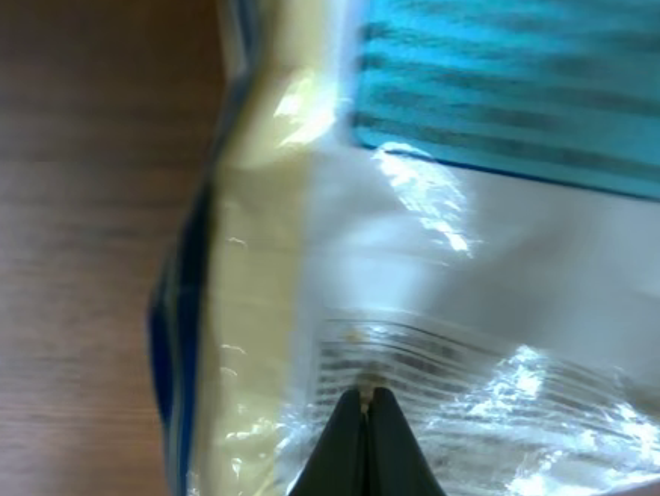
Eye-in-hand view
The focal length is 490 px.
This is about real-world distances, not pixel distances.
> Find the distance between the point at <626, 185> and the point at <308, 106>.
Close to 0.075 meters.
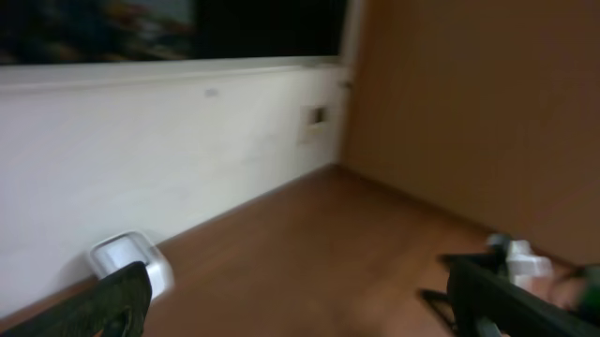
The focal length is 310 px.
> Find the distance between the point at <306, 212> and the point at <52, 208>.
Close to 0.577 meters.
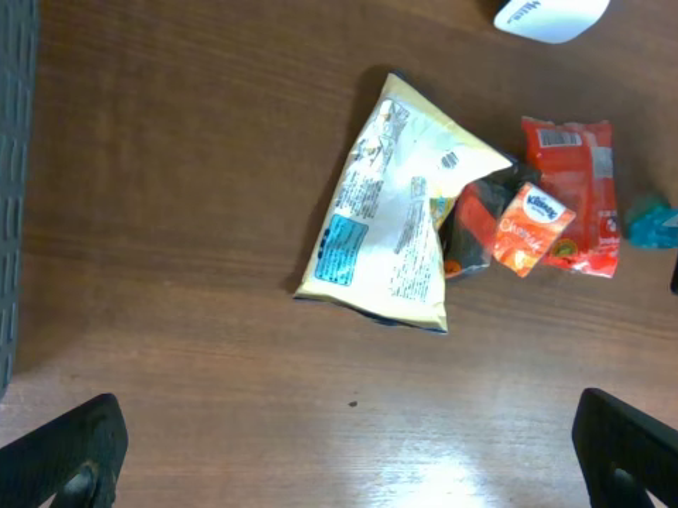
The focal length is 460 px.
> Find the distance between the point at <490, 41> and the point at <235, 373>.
Close to 0.400 meters.
